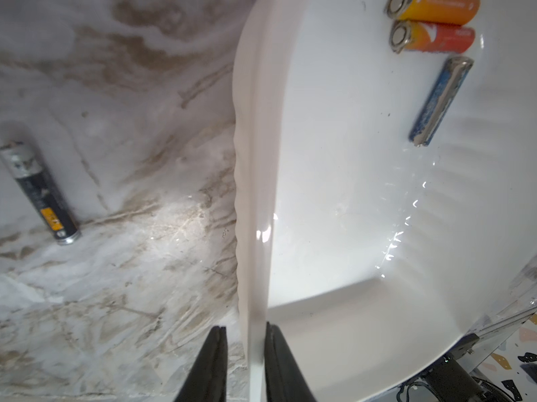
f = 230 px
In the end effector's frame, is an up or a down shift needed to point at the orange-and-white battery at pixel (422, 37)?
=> up
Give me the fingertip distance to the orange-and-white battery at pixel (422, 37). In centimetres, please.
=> 14.9
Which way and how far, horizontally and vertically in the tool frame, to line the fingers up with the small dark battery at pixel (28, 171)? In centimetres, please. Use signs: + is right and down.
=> [-8.4, -6.1]
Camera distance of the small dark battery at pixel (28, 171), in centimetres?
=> 8.7
